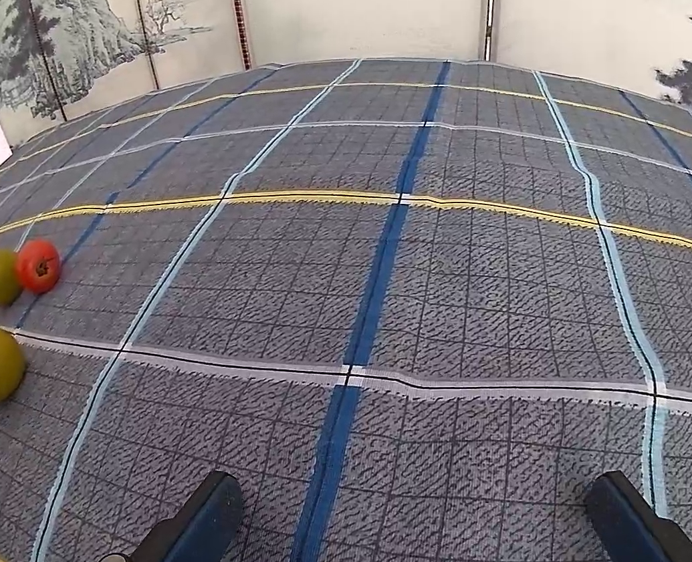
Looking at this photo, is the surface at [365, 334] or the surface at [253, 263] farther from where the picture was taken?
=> The farther one is the surface at [253, 263].
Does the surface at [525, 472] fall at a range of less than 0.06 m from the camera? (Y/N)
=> N.
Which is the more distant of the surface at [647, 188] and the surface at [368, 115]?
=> The surface at [368, 115] is the more distant one.
